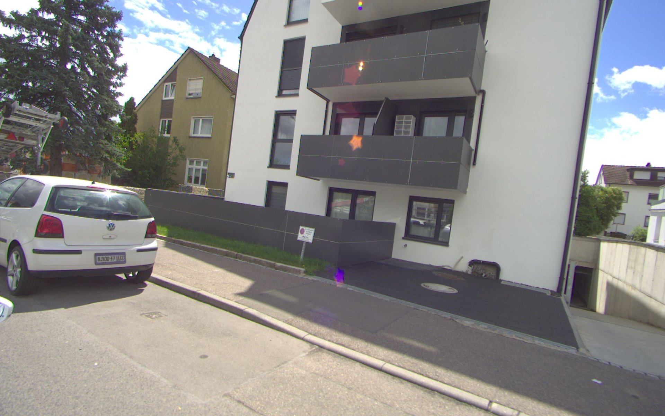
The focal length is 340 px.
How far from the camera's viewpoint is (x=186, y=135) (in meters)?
24.1

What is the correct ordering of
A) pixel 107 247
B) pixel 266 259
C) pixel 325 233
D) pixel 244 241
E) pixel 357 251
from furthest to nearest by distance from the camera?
pixel 244 241
pixel 357 251
pixel 325 233
pixel 266 259
pixel 107 247

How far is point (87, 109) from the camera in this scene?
54.7ft

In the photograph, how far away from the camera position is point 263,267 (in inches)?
287

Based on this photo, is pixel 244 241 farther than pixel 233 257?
Yes

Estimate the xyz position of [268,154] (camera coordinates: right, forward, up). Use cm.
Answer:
(-270, 1417, 251)

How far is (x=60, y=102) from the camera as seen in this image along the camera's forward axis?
1538 centimetres

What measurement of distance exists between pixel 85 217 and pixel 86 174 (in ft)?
61.1

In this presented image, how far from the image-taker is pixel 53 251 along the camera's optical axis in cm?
411

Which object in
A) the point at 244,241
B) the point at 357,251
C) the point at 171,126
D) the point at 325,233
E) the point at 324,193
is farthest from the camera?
the point at 171,126

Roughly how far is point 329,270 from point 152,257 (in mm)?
3657

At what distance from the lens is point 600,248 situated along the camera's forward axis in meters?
22.4

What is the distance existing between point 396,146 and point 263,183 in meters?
6.57

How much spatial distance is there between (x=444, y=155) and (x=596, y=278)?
66.4 ft

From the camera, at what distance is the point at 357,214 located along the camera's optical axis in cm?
1227

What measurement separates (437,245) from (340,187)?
3.98 metres

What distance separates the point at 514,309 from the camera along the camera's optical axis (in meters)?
6.41

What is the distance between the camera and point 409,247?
10992 mm

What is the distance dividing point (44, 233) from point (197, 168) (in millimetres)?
20731

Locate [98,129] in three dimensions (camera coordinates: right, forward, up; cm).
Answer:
(-1109, 1608, 397)

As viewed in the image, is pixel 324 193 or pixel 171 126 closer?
pixel 324 193

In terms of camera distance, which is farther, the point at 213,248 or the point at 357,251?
the point at 357,251

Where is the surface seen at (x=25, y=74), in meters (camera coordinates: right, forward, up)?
(-13.76, 15.25, 6.15)
